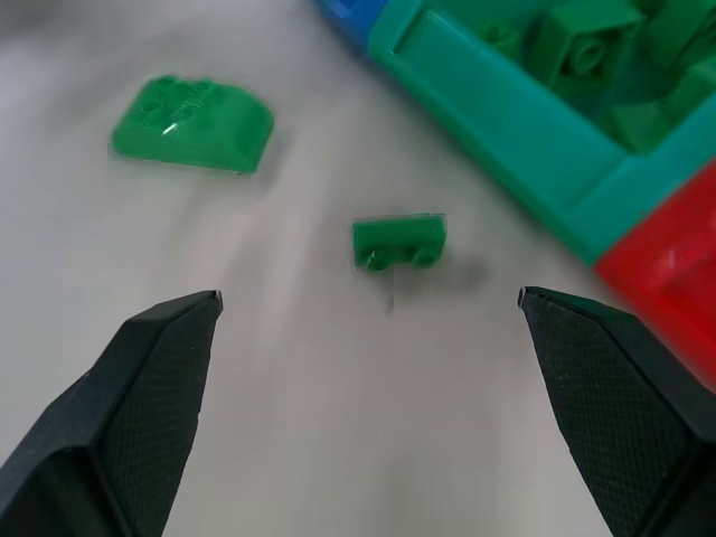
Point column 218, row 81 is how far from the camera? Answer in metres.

0.223 metres.

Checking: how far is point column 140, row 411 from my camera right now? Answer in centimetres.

6.3 centimetres.

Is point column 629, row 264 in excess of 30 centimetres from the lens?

Nope.

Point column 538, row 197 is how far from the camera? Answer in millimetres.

142 millimetres.

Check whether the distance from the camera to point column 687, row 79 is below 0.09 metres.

Nope.

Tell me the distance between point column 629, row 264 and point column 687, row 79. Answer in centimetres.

9.2 centimetres.

